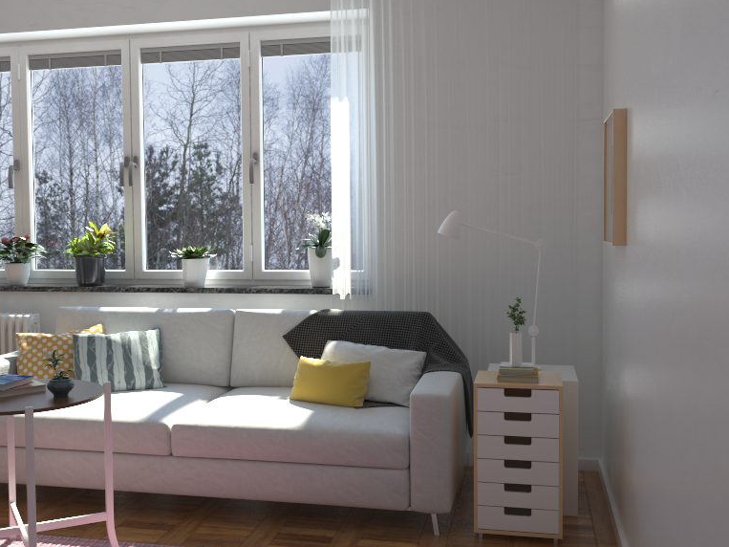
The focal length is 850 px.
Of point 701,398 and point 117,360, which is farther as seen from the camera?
point 117,360

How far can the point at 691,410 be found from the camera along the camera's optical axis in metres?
1.95

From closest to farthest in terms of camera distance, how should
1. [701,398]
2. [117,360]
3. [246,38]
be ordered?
[701,398]
[117,360]
[246,38]

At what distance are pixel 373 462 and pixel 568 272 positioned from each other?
1.52 meters

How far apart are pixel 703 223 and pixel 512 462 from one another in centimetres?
212

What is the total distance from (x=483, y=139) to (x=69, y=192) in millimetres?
2606

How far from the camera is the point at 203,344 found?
4420 millimetres

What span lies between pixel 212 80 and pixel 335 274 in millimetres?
1433

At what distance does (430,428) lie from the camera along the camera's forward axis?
3.45 metres

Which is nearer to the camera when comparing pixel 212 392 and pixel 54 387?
pixel 54 387

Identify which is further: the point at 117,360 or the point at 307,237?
the point at 307,237

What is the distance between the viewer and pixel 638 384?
2907 millimetres

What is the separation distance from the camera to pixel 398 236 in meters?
4.50

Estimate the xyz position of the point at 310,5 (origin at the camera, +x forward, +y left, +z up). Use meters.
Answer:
(4.60, 0.30, 1.46)

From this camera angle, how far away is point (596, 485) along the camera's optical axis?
13.8ft

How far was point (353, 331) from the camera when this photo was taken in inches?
168

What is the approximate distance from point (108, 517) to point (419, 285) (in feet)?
6.51

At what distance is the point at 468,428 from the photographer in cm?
427

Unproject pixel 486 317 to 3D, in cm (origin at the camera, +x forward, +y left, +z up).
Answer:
(444, -63, -23)

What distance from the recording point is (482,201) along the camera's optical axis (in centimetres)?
442

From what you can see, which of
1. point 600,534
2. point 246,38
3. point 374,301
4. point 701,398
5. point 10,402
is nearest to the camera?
point 701,398

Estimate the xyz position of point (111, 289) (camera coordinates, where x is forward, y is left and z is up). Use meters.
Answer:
(4.89, 1.48, -0.09)

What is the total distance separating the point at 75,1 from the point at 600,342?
11.6 feet
